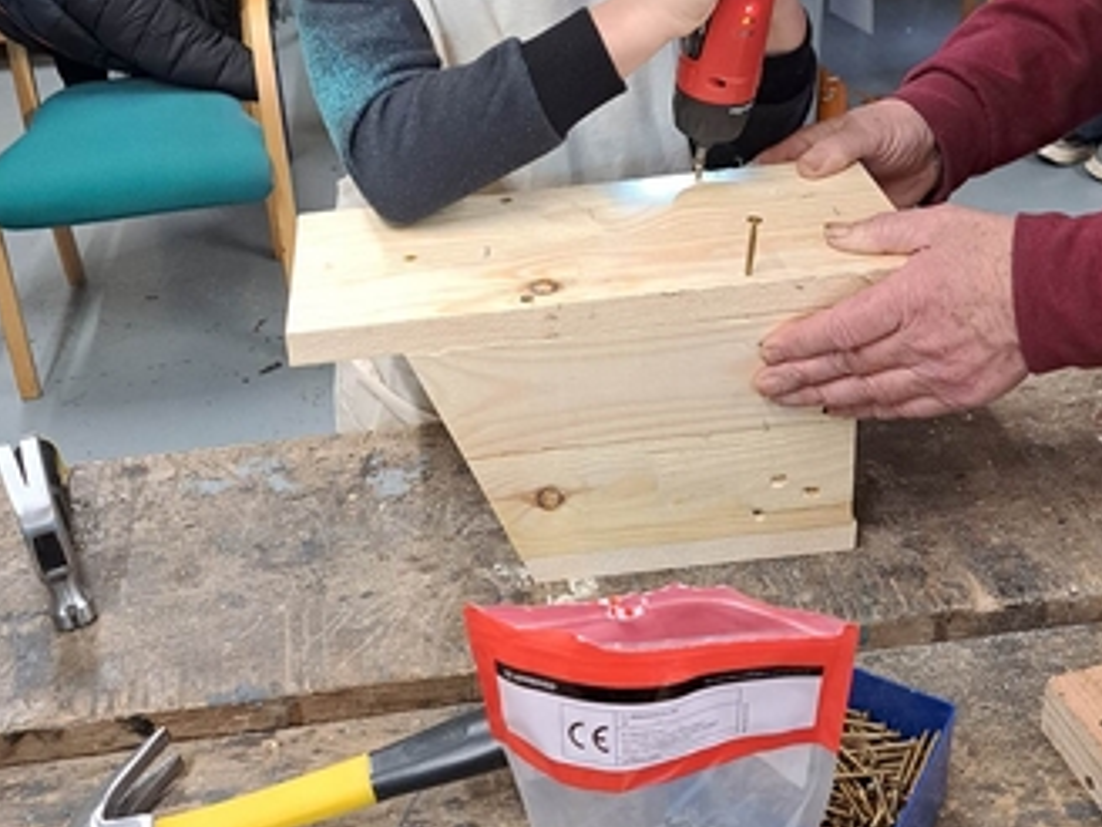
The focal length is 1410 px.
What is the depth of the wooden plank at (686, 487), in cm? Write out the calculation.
Opposite edges: (491, 510), (856, 467)
True size ≈ 28.4 cm
Size in the image = √((856 - 491)² + (510 - 467)²) = 368 px
Distance from the camera = focal length × true size / size in the image = 1410 × 28.4 / 368 = 108.8 cm
